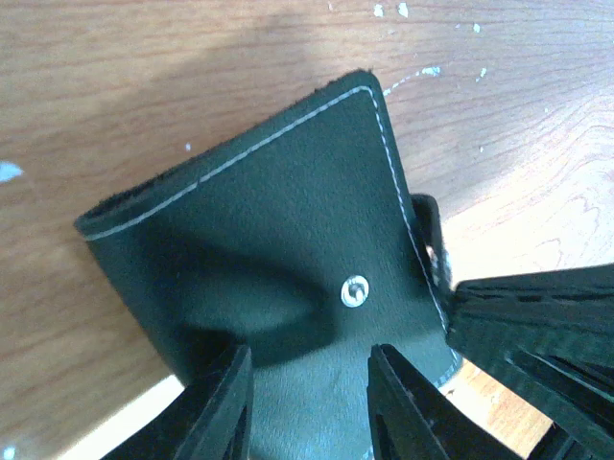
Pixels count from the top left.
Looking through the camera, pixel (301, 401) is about 10.1 centimetres away.
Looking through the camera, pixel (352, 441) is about 11.2 centimetres away.
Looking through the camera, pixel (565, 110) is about 21.1 centimetres away.
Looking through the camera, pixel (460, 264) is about 17.1 centimetres away.
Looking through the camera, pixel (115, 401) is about 9.1 centimetres away.
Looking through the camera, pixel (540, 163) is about 20.3 centimetres away.
